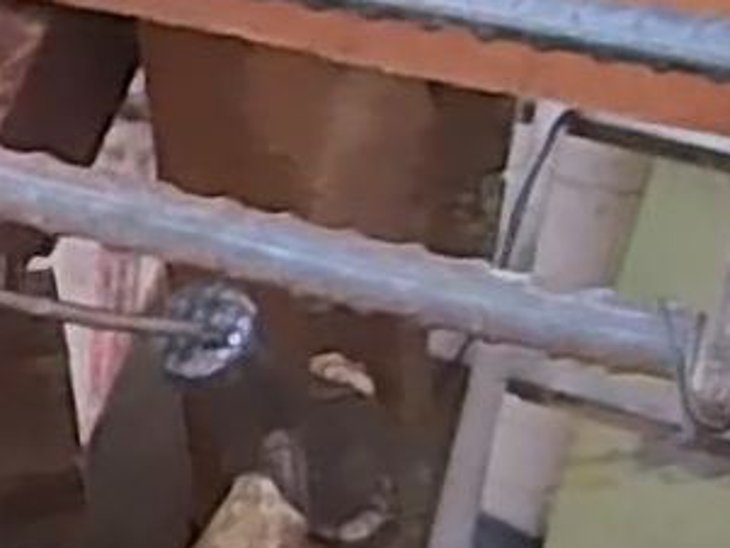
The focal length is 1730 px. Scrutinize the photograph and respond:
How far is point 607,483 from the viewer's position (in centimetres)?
239.3

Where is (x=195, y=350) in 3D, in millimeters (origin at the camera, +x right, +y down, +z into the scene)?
(-37, 17, 379)

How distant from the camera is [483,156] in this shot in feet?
4.620

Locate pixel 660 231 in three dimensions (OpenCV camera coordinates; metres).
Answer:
(0.307, -0.044, 1.803)

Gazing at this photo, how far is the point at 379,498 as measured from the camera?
43.1cm

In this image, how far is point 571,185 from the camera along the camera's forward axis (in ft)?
6.544

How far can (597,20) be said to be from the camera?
294mm

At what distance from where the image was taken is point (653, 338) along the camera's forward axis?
25.7 centimetres

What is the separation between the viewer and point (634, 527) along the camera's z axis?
7.700ft

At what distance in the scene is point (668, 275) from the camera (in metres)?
1.793

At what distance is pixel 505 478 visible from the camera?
2.413 m
